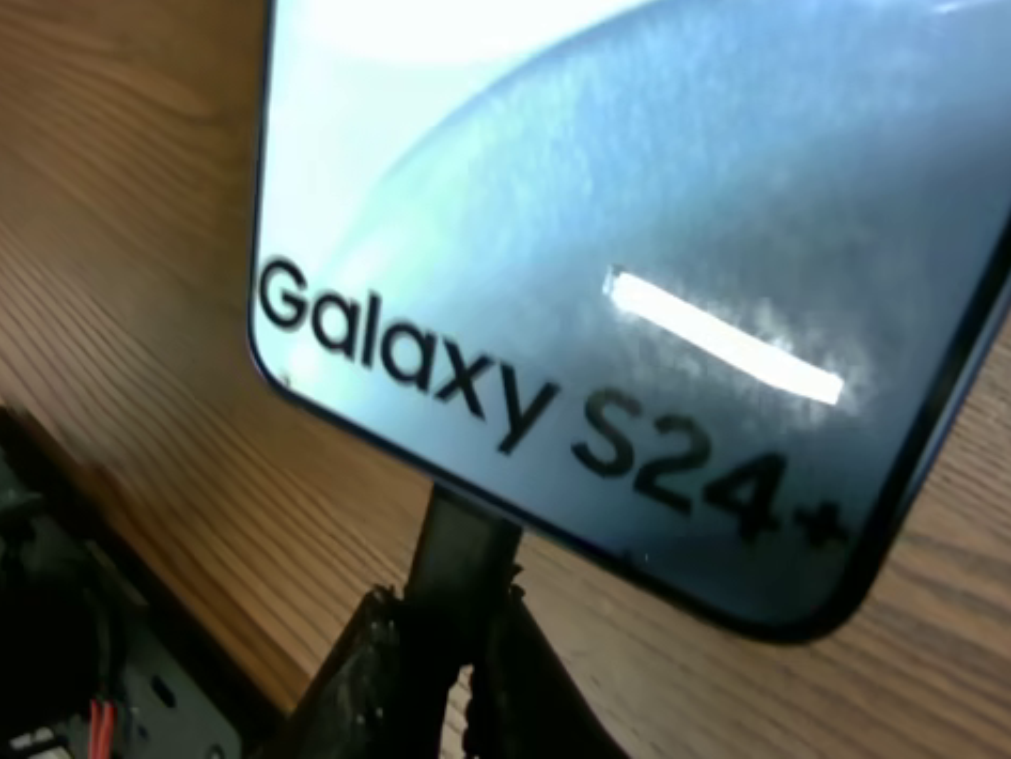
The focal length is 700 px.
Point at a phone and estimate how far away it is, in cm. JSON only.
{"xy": [655, 214], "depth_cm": 6.1}
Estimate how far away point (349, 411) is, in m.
0.081
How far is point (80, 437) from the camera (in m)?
0.360
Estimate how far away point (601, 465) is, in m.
0.068
